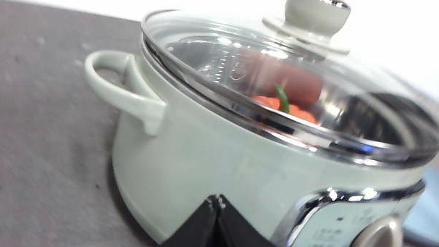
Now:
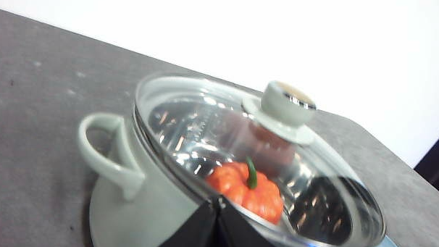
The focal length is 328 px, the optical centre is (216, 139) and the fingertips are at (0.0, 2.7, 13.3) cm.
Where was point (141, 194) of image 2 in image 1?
[165, 125]
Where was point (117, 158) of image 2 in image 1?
[133, 92]
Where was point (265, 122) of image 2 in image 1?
[291, 38]
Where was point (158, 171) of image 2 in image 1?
[180, 94]
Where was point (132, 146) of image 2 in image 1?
[147, 77]
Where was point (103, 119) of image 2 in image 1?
[110, 56]
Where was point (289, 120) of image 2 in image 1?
[321, 25]
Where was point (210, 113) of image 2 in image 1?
[226, 55]
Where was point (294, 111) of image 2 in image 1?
[327, 12]
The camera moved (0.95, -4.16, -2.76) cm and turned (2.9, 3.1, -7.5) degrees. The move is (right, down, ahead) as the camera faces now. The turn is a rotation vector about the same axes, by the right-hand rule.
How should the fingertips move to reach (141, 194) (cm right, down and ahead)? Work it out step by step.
In image 1: (165, 125)
Lens distortion: small
Corrected for the turn = (165, 125) rotated by (-2.9, -3.1, 7.5) degrees = (148, 134)
Parallax in y = 134 - 194 = -60 px
Pixels from centre = 134 - 139 = -5 px
Depth = (focal length * move down - pixels from centre * move ahead) / parallax = (328 * (-4.16) - (-5) * (-2.76)) / (-60) = (-1364.48 - 13.8) / (-60) = -1378.28 / (-60) = 23.0 cm
Right of the camera = (x - centre x) * depth / focal length = (141 - 216) * 23.0 / 328 = -5.3 cm
Down from the camera = (y - centre y) * depth / focal length = (194 - 139) * 23.0 / 328 = 3.9 cm
Offset = (right, down, depth) - fingertips = (-5.3, 3.9, 23.0) - (0.0, 2.7, 13.3) = (-5.3, 1.2, 9.7) cm
Between the fingers? no
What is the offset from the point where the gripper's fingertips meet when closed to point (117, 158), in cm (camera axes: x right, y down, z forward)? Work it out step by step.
In image 1: (133, 92)
Lens distortion: small
Corrected for the turn = (133, 92) rotated by (-2.9, -3.1, 7.5) degrees = (120, 97)
Parallax in y = 97 - 158 = -61 px
Pixels from centre = 97 - 139 = -42 px
Depth = (focal length * move down - pixels from centre * move ahead) / parallax = (328 * (-4.16) - (-42) * (-2.76)) / (-61) = (-1364.48 - 115.92) / (-61) = -1480.4 / (-61) = 24.3 cm
Right of the camera = (x - centre x) * depth / focal length = (117 - 216) * 24.3 / 328 = -7.3 cm
Down from the camera = (y - centre y) * depth / focal length = (158 - 139) * 24.3 / 328 = 1.4 cm
Offset = (right, down, depth) - fingertips = (-7.3, 1.4, 24.3) - (0.0, 2.7, 13.3) = (-7.3, -1.3, 11.0) cm
Between the fingers? no
